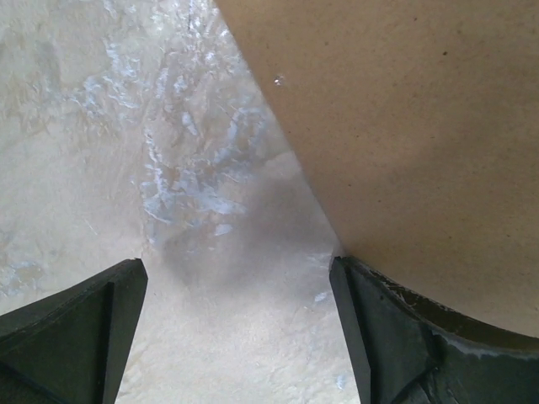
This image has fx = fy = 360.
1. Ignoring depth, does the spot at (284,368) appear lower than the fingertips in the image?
Yes.
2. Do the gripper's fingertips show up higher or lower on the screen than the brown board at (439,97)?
The gripper's fingertips are lower in the photo.
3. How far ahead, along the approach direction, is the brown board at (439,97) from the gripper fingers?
Roughly 0.025 meters.
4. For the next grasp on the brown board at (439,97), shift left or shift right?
The brown board at (439,97)? right.
